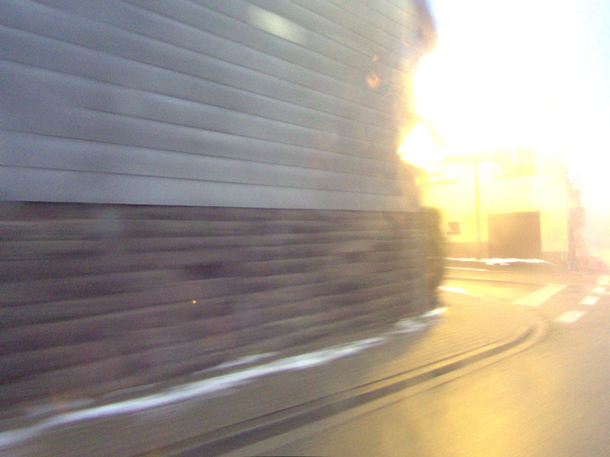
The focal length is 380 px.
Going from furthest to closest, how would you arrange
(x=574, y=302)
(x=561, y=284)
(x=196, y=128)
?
(x=561, y=284) > (x=574, y=302) > (x=196, y=128)

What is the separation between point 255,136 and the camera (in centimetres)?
460

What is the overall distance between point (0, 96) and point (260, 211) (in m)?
2.67

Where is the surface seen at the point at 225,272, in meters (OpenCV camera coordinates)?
(-0.93, 0.49, 4.29)

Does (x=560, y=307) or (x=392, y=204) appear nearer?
(x=392, y=204)

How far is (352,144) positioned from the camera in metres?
5.88

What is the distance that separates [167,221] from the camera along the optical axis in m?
3.82

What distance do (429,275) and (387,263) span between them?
1934mm

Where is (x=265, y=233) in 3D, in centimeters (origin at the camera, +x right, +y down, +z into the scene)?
(-49, 6, 466)

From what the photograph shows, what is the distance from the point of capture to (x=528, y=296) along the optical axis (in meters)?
9.82

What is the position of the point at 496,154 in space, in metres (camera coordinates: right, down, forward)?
(10.58, -3.96, 21.29)

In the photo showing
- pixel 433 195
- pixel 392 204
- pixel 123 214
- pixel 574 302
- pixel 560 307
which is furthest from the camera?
pixel 433 195

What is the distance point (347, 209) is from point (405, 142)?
2.00m

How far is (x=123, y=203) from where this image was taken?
11.6 ft

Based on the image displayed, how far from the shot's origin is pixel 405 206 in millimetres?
6837

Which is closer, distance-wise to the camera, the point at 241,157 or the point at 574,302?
the point at 241,157

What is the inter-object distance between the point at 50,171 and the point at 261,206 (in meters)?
2.25

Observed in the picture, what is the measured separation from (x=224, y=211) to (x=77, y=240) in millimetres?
1537

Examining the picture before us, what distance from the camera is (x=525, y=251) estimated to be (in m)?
20.8

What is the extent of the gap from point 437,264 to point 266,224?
4406 millimetres

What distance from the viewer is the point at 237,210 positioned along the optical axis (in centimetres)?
440

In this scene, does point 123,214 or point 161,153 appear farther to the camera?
point 161,153

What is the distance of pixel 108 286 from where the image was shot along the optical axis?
339 centimetres
